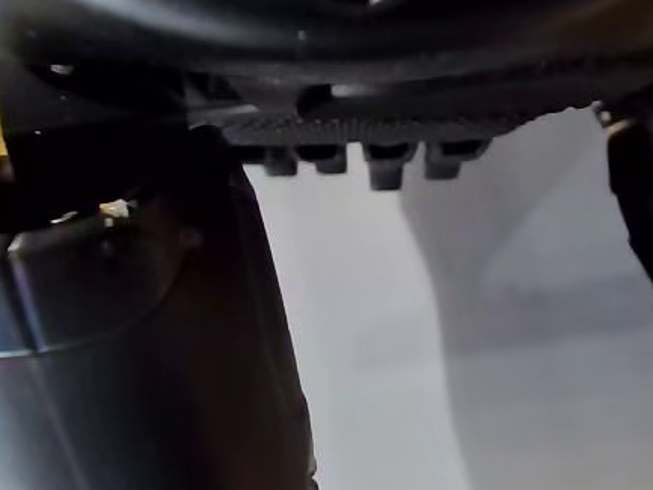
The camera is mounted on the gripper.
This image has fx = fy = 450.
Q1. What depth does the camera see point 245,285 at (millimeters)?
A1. Around 71 mm.

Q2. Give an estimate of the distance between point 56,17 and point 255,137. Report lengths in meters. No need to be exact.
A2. Just about 0.03 m.

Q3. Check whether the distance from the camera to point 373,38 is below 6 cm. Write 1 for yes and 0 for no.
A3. 1

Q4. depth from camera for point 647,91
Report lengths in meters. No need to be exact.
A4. About 0.12 m from the camera.

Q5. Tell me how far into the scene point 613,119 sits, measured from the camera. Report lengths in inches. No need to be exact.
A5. I'd estimate 6 in.

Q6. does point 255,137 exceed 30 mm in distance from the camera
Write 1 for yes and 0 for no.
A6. 1

